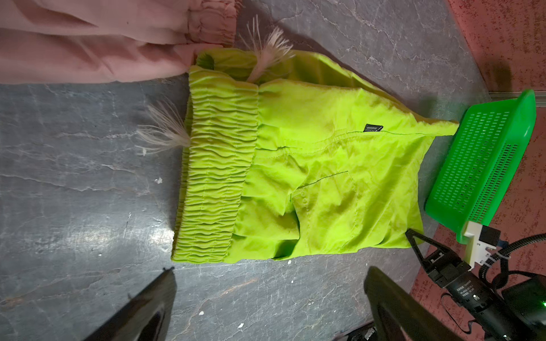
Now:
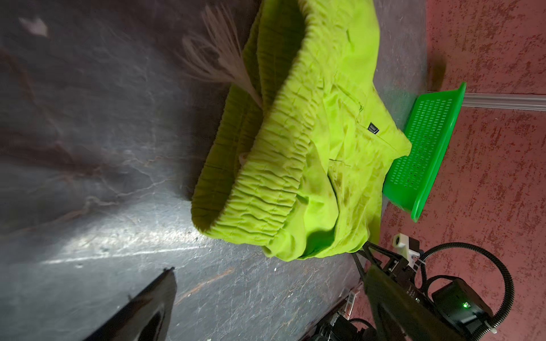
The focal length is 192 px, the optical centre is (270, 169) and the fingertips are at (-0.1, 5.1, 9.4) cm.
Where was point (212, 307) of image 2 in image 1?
[243, 302]
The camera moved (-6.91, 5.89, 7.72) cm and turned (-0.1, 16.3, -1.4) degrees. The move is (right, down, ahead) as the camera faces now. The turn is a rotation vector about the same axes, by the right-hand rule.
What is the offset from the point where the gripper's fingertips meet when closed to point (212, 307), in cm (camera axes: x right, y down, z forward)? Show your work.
Same point in image 1: (243, 302)
Lens distortion: small
With the camera's turn undone = (243, 302) rotated by (0.1, -16.3, 1.4) degrees = (180, 312)
Shift in x = 180 - 212 = -32 px
Pixels from centre = 180 - 270 = -90 px
Depth = (focal length * move right - pixels from centre * move ahead) / shift = (192 * (-6.91) - (-90) * 7.72) / (-32) = (-1326.72 - (-694.8)) / (-32) = -631.92 / (-32) = 19.7 cm
Right of the camera ~ -6.0 cm
Down from the camera ~ 13.3 cm
From the fingertips = (right, down, depth) - fingertips = (-6.0, 13.3, 19.7) - (-0.1, 5.1, 9.4) = (-5.9, 8.2, 10.3) cm
If I closed now, would that point be between the fingertips? no
